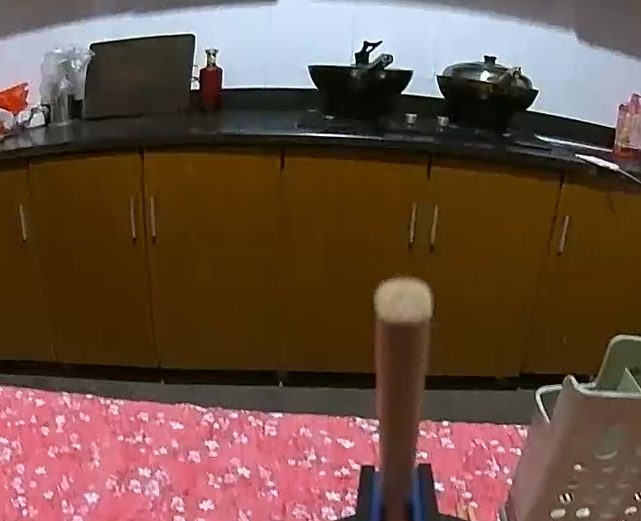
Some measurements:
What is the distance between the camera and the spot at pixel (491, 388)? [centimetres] approx. 160.0 cm
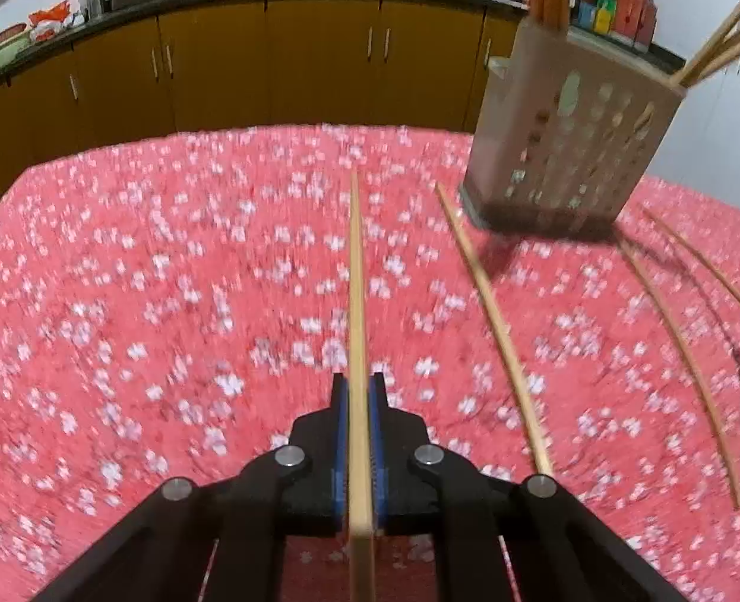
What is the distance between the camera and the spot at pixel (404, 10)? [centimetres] approx. 95.2 cm
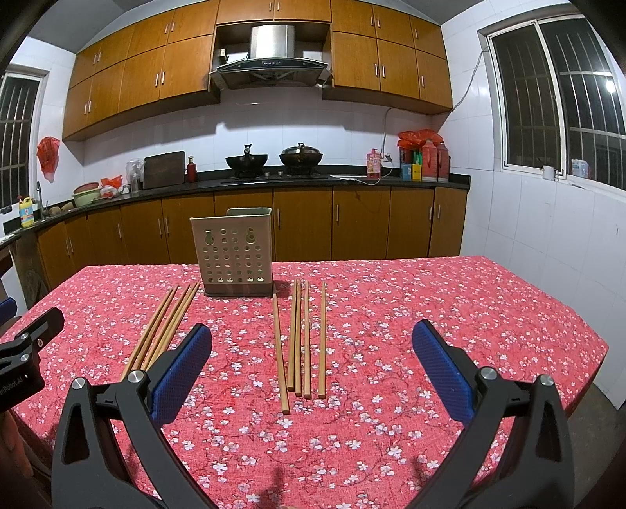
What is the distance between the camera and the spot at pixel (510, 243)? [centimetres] approx. 127.6 cm
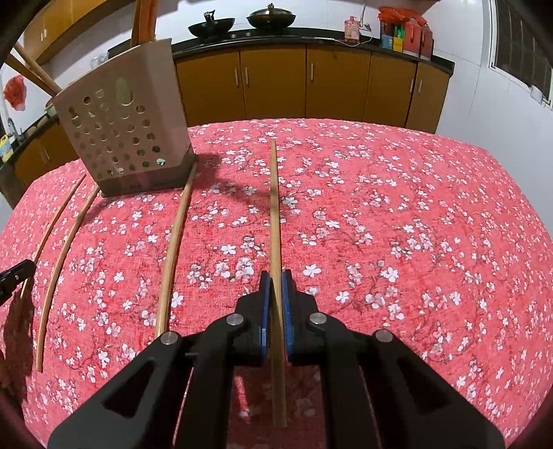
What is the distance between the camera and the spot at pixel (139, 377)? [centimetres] approx. 4.5 cm
